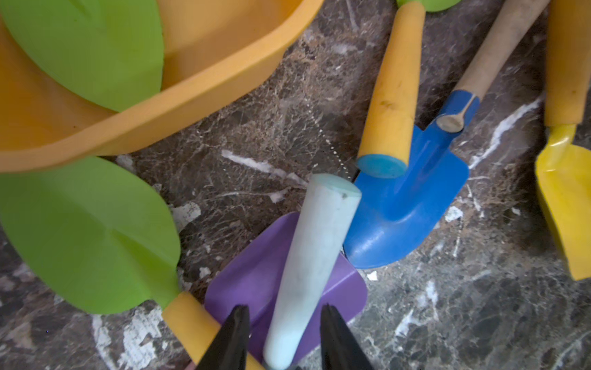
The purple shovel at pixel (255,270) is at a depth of 13.0 centimeters.
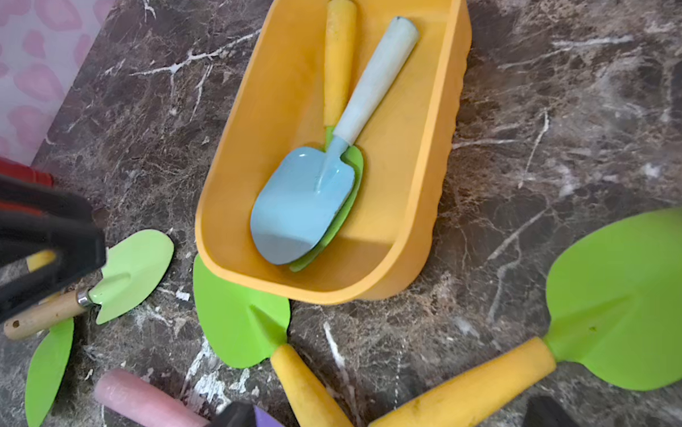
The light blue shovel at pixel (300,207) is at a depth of 28.7 centimeters.
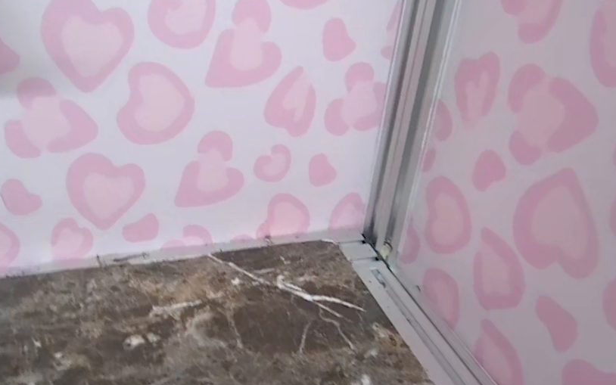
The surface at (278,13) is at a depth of 47.0 centimeters.
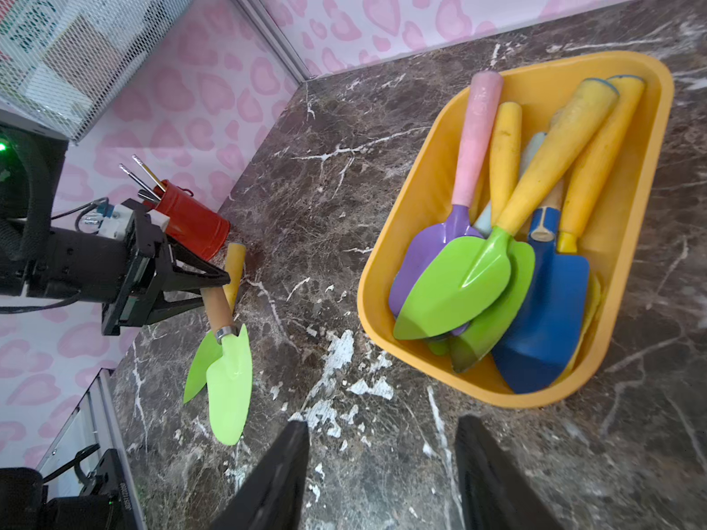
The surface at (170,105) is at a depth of 60.8 centimeters.
